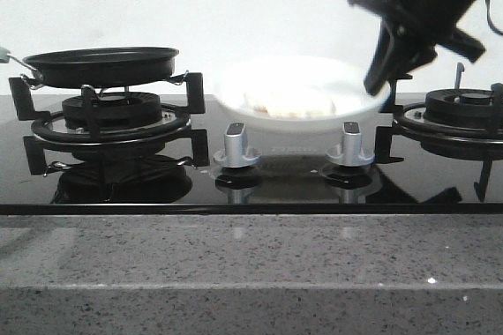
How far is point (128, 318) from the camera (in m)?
0.241
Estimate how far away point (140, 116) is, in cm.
49.2
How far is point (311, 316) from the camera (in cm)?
23.9
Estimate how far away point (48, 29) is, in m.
0.756
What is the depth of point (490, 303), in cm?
23.3
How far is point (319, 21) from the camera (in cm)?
73.9
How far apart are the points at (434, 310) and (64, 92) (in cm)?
78.6
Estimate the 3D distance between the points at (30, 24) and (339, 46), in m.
0.539
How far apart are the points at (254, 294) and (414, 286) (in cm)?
8.5
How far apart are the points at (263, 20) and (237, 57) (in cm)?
7.5
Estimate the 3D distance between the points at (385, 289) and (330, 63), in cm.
36.4
